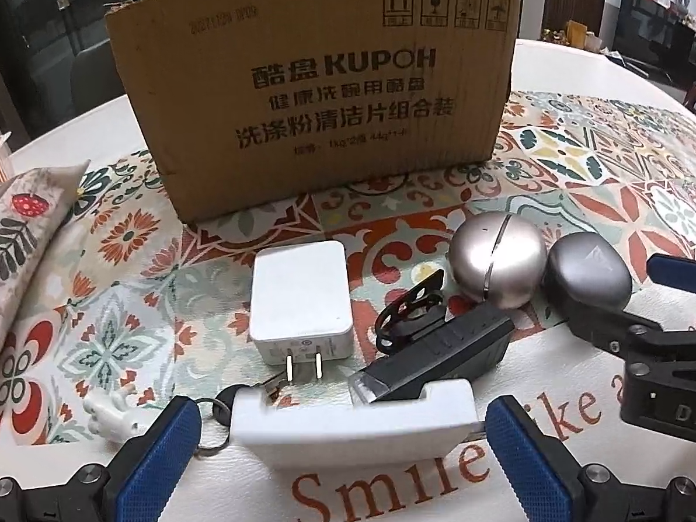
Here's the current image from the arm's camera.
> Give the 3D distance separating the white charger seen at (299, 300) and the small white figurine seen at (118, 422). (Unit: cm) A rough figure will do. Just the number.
10
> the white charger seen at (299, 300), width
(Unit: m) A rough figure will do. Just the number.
0.04
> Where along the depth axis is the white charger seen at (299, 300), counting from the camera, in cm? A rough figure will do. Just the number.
15
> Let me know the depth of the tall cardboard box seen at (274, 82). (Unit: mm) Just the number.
159
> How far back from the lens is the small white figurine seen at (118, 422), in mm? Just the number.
123
